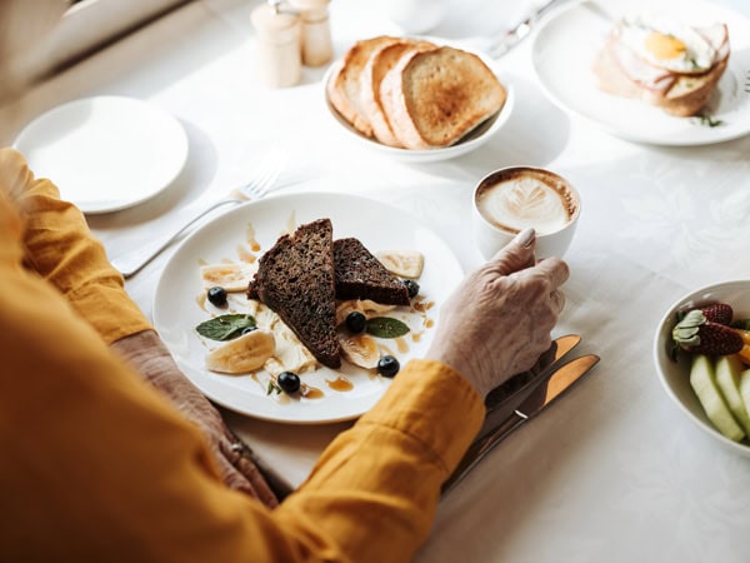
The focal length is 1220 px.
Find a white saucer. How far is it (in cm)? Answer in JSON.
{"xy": [105, 152], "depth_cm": 118.3}
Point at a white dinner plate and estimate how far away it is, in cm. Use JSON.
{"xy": [266, 230], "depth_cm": 108.9}
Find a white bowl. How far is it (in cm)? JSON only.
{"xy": [443, 153], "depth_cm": 113.8}
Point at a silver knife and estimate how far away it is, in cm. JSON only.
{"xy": [523, 413], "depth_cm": 94.1}
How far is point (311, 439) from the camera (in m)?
0.943
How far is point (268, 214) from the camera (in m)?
1.099
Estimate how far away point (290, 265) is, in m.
1.018
